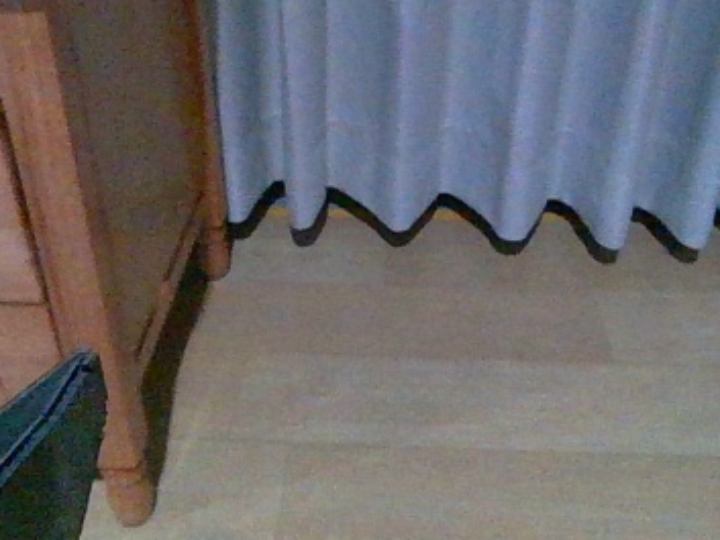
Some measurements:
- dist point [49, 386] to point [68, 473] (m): 0.01
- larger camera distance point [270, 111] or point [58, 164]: point [270, 111]
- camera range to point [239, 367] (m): 0.90
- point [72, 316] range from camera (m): 0.54
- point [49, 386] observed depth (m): 0.09
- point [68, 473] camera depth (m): 0.09
